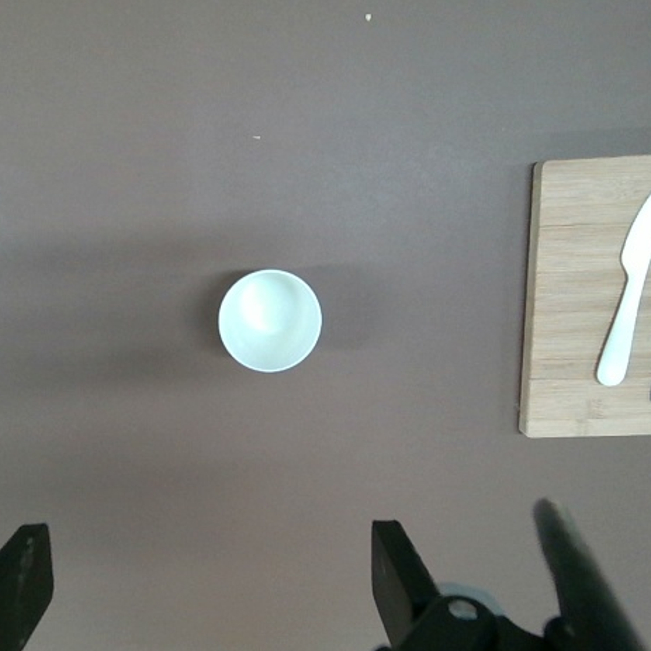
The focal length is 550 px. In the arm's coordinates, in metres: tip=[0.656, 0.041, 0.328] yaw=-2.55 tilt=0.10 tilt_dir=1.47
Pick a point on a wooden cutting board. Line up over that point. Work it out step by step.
Wooden cutting board: at (585, 205)
Where the gripper would land: (253, 331)
Offset right in the picture ≈ 0.272 m
Offset up in the picture ≈ 0.102 m
Picture right, in the arm's axes = (cos(yaw), sin(yaw)) = (cos(-2.55), sin(-2.55)) = (-0.830, -0.558)
Picture up, in the arm's axes = (-sin(yaw), cos(yaw)) = (0.558, -0.830)
Move = offset right × picture right + offset up × picture up = 0.272 × (-0.830, -0.558) + 0.102 × (0.558, -0.830) = (-0.169, -0.236) m
New position = tip + move = (0.656, 0.041) + (-0.169, -0.236) = (0.487, -0.195) m
Length of the move = √((-0.169)² + (-0.236)²) = 0.290 m
Already lined up (within 0.02 m)? 0.290 ≥ 0.02, so no
